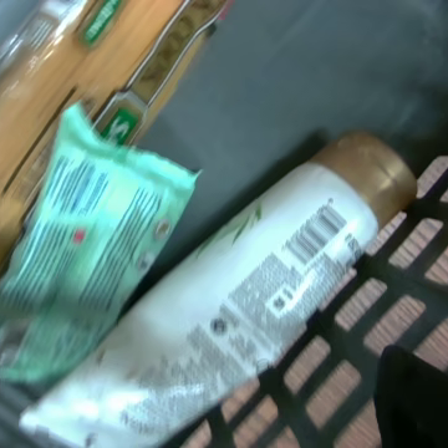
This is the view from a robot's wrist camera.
fingertips to the teal pouch at (116, 194) (inches; positive means right and up and forward) ... -1, 0, 4
the gold cap at (359, 157) ahead of fingertips along the gripper's pointing direction (inches) ... 4
the gold cap at (359, 157) left or right of hand ... right
